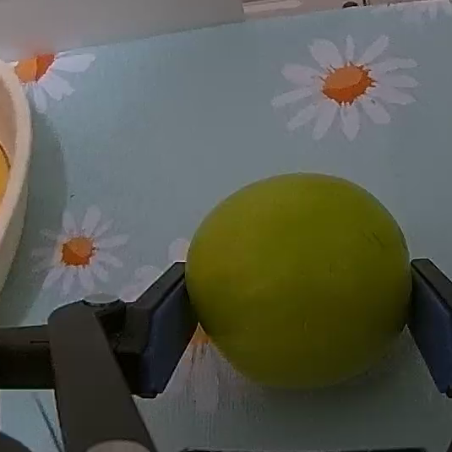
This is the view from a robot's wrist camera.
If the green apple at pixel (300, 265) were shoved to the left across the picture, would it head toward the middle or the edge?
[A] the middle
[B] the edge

A

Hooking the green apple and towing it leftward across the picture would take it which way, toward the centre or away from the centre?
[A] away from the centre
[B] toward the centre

B

